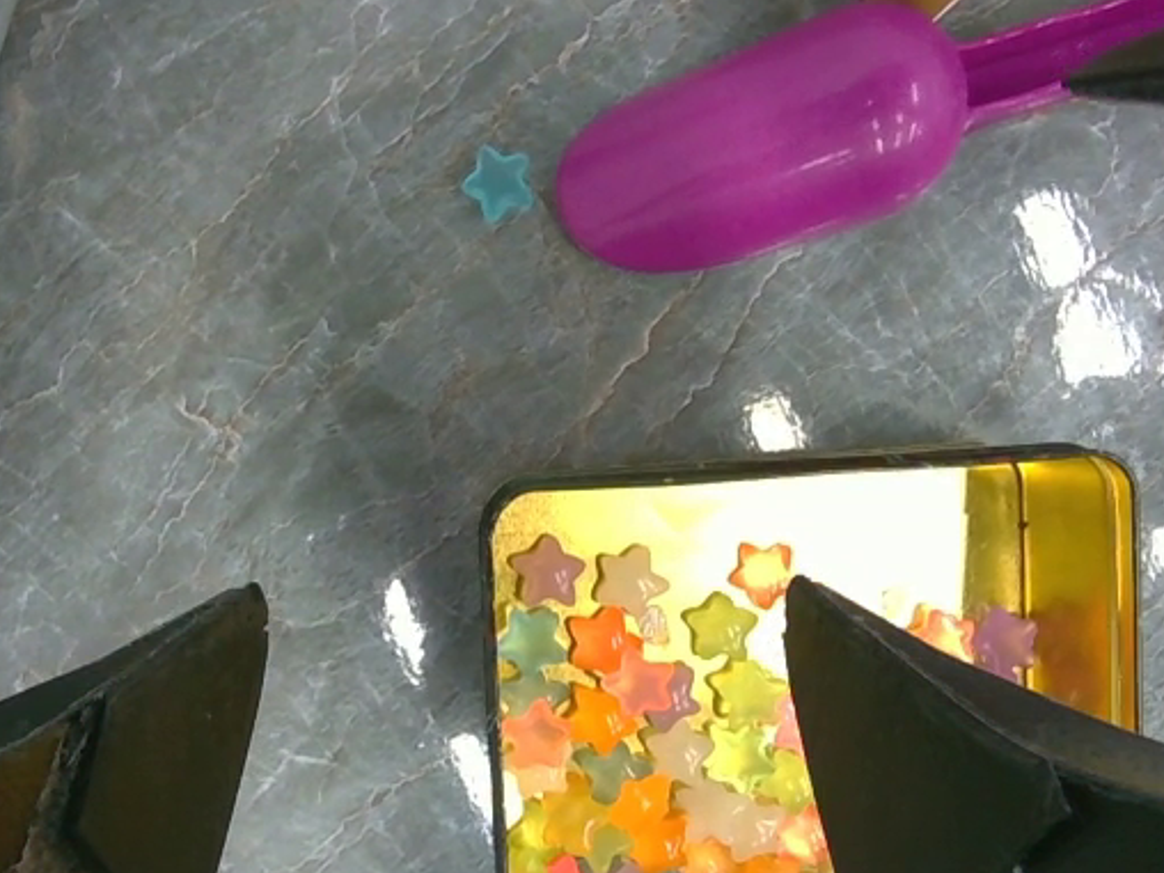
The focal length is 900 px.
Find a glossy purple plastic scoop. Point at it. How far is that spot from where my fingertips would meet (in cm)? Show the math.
Where the fingertips would meet: pixel (523, 606), depth ≈ 14.9 cm
Glossy purple plastic scoop: pixel (807, 136), depth ≈ 23.9 cm
Ahead = object depth - fingertip depth = 23.9 - 14.9 = 9.0 cm
Right of the fingertips ≈ 7.5 cm
Down from the fingertips ≈ -11.4 cm
Distance = sqrt(ahead^2 + right^2 + down^2) = sqrt(9.0^2 + 7.5^2 + (-11.4)^2) = 16.3 cm
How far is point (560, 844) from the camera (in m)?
0.270
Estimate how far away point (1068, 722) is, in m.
0.089
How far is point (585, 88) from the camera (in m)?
0.269
